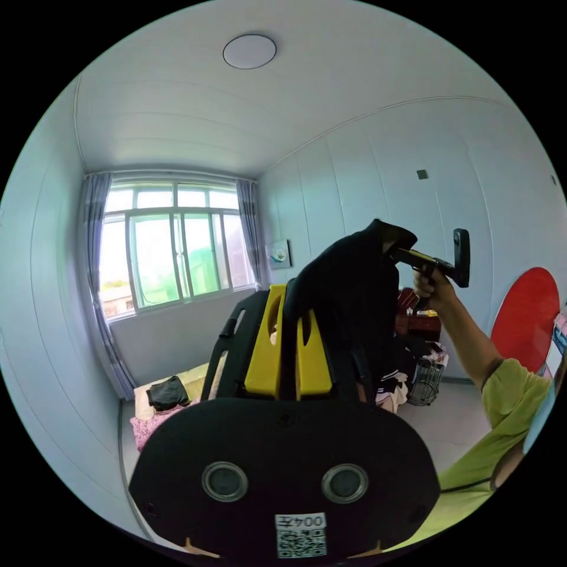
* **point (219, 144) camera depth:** 6 feet.
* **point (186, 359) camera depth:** 7 feet.
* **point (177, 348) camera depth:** 7 feet.
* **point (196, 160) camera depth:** 7 feet.
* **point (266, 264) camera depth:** 11 feet.
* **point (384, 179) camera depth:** 5 feet.
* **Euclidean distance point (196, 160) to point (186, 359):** 11 feet.
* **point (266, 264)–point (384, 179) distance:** 8 feet.
